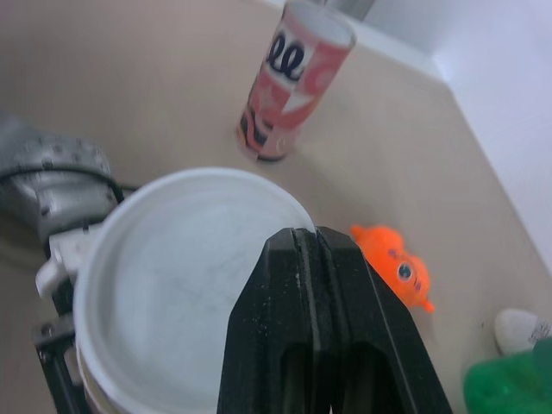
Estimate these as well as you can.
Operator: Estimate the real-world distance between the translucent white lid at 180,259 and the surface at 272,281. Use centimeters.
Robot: 4.6 centimeters.
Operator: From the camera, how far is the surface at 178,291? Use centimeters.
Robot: 9.9 centimeters.
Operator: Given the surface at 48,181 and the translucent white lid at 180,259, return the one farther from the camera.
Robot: The surface at 48,181.
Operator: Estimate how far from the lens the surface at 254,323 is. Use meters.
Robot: 0.062 meters.
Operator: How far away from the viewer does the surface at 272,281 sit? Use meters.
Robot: 0.066 meters.
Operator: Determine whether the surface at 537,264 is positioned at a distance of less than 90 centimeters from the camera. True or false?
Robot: True.
